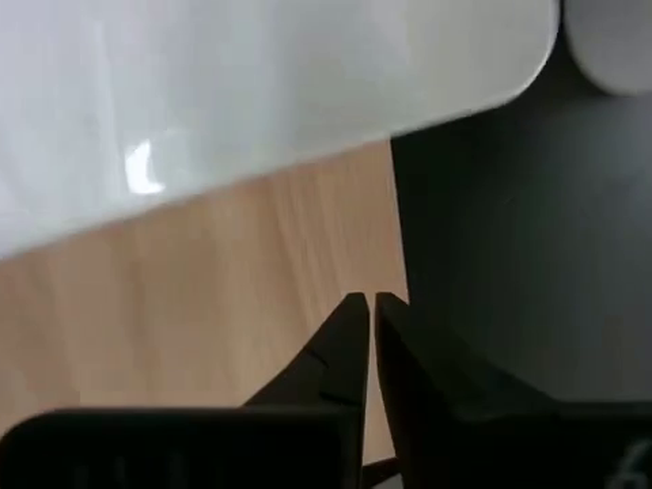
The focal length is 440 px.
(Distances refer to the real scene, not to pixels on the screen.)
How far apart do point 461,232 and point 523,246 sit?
0.04m

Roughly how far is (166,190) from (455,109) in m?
0.16

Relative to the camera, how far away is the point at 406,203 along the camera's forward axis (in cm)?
25.4

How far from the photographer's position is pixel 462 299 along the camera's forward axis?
0.27 meters

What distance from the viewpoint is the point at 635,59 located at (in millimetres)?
233

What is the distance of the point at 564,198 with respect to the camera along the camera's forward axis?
273 millimetres

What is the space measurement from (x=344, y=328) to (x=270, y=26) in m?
0.17

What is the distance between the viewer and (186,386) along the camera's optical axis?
19.8cm

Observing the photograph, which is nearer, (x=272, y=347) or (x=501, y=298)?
(x=272, y=347)

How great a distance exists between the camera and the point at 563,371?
286 millimetres

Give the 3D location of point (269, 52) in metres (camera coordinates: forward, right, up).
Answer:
(0.203, -0.025, 0.087)

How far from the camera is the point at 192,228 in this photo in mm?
192

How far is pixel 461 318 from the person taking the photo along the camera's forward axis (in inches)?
10.55

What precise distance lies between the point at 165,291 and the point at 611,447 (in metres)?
0.18

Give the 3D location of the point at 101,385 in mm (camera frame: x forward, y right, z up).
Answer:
(191, -96, -60)

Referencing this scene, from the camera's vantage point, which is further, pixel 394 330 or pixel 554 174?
pixel 554 174

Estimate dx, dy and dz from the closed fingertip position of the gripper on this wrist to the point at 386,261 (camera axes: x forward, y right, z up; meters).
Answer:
(0.104, 0.015, 0.011)

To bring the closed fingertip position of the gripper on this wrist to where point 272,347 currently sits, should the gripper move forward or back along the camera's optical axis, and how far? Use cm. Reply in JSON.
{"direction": "forward", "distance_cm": 9.5}

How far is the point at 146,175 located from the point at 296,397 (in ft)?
0.52

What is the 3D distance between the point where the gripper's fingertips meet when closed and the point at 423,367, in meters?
0.04

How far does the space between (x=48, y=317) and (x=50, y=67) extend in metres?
0.10

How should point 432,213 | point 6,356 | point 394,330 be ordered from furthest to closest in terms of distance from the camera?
point 432,213 > point 6,356 > point 394,330

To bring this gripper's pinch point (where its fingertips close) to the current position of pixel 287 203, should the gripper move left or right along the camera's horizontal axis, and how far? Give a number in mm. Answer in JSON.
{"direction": "left", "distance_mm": 31}

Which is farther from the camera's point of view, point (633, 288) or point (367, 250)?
point (633, 288)

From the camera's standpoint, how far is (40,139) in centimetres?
18.4

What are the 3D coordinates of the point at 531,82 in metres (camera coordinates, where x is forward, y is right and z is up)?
(0.261, 0.123, 0.097)

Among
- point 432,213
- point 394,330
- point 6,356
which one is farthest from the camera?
point 432,213
